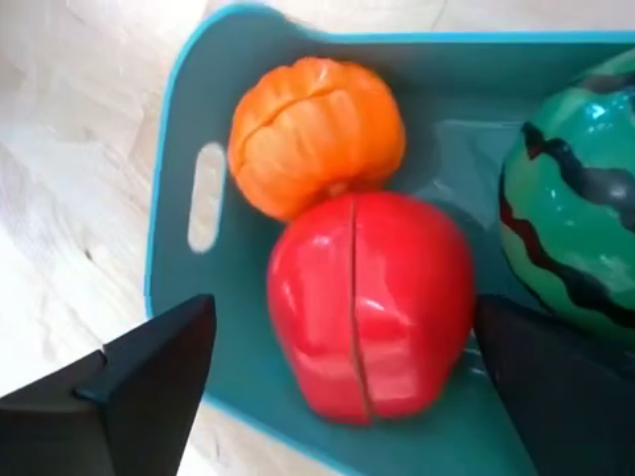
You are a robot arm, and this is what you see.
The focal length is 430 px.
Shift the hand to face the green striped melon ball at <617, 176>: how much over and up or down? Report lengths in inches. Reply in plain English.
=> Roughly 1.5 inches right and 1.7 inches up.
I need to line up with the orange ball at <316, 131>. How far sideways? Report lengths in inches. Reply in plain English.
=> Approximately 0.3 inches left.
Relative to the gripper's current aim, how far over and up or down is the red tomato? Report lengths in inches. Reply in plain English.
=> 0.1 inches right and 0.5 inches up should do it.
